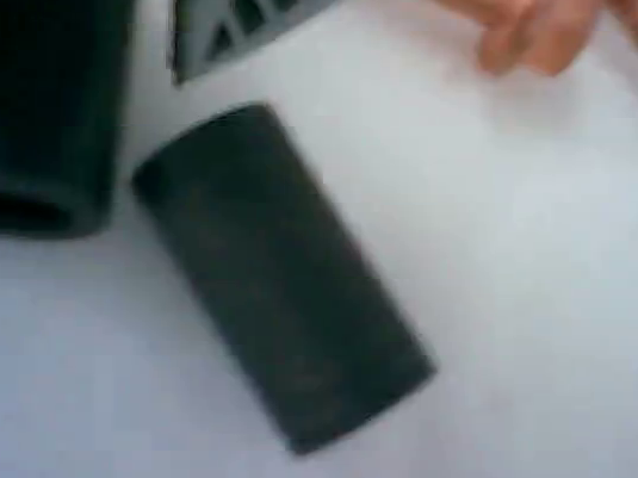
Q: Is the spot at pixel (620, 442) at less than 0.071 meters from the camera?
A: No
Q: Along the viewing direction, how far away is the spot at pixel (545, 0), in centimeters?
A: 11.8 centimeters
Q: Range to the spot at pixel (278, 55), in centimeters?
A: 15.1 centimeters
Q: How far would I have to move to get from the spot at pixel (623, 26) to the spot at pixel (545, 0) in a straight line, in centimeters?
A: 2.5 centimeters
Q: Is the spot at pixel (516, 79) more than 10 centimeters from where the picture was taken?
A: Yes
